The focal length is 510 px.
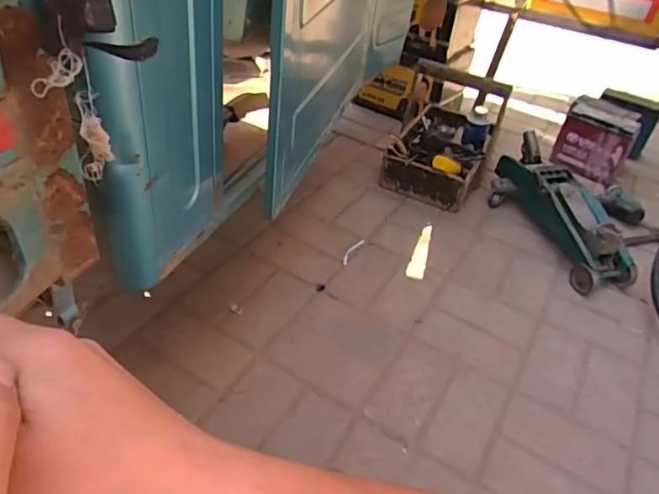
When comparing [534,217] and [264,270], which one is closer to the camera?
[264,270]

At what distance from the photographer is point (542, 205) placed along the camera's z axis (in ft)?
3.845

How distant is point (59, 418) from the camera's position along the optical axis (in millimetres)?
185

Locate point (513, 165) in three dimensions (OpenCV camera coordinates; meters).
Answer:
(0.454, -0.203, 1.262)

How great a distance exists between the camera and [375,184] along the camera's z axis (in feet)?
4.280

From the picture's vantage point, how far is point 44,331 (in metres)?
0.210

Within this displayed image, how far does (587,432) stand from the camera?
83.1 cm

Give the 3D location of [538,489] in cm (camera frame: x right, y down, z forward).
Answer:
(30.8, 35.7, 75.2)

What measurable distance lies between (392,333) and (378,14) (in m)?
0.679

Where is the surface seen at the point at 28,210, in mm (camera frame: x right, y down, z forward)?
(-247, -30, 420)

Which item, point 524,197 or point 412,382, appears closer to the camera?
point 412,382

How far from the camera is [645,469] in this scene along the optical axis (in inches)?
31.55

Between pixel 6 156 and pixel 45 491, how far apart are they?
0.294 metres

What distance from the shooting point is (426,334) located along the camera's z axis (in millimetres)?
961

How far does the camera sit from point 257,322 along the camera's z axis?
942mm

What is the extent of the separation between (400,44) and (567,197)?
0.540 metres

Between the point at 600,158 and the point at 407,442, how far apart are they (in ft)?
3.279

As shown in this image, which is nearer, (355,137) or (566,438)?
(566,438)

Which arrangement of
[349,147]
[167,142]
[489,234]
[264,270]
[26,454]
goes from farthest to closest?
[349,147] > [489,234] > [264,270] > [167,142] > [26,454]

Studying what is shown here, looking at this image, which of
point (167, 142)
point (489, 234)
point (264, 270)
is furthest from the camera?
point (489, 234)

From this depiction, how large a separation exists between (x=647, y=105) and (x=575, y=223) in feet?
1.878

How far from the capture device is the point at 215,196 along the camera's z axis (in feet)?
2.366

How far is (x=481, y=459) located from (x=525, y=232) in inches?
23.65
